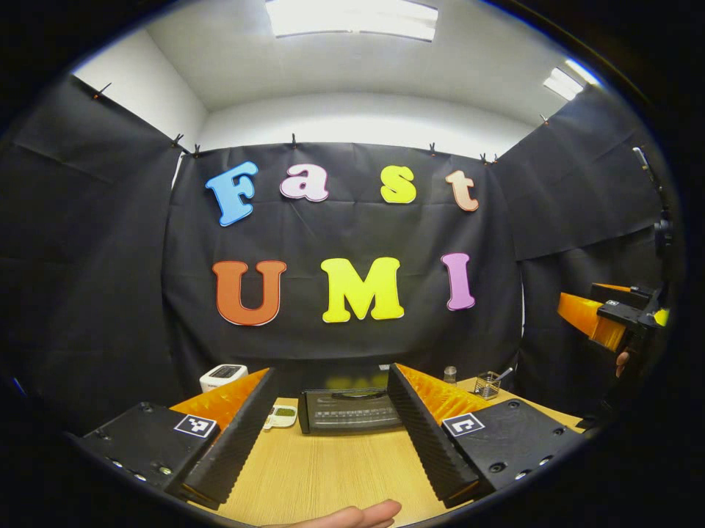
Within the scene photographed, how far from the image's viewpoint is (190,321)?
29.49 inches

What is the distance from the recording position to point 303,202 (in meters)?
0.97

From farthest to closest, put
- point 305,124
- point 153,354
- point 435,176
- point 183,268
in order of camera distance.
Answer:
1. point 305,124
2. point 435,176
3. point 183,268
4. point 153,354

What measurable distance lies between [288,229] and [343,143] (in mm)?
600

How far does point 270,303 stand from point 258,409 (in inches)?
32.63

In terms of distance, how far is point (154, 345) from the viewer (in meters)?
0.60

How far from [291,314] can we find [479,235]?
968mm

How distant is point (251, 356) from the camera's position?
801 mm

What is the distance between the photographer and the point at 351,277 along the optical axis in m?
0.94

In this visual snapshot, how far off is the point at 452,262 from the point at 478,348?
0.49 metres

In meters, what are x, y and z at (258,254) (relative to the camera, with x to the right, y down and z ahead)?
(-0.382, -0.047, 0.905)

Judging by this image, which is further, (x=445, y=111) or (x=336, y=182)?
(x=445, y=111)

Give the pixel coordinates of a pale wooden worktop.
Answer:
(316, 474)

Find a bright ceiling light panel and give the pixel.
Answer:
(352,18)

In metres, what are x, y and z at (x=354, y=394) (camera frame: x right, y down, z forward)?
(0.011, 0.362, 0.494)

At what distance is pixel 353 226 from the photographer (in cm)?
98.4

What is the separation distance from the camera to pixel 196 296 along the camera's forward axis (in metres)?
0.78

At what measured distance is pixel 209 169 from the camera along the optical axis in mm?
919

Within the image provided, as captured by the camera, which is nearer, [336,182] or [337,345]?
[337,345]
